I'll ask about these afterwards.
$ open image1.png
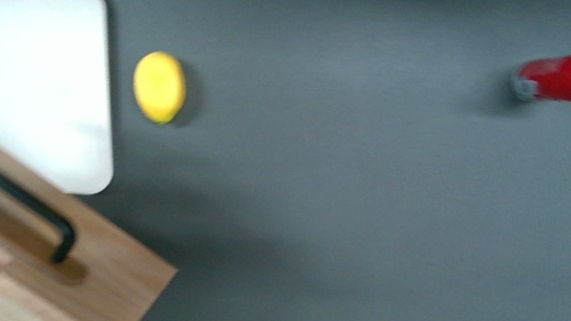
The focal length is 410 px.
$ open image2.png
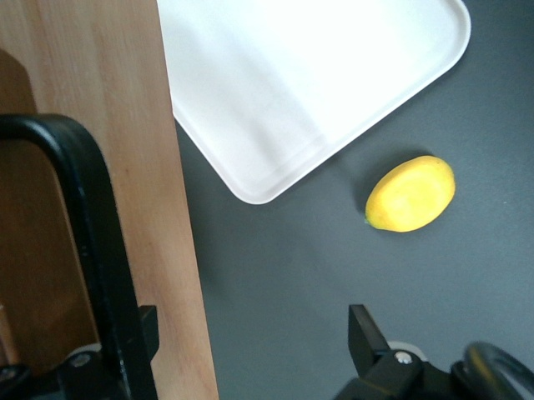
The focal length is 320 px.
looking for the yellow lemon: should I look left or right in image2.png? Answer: Right
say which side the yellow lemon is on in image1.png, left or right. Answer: Left
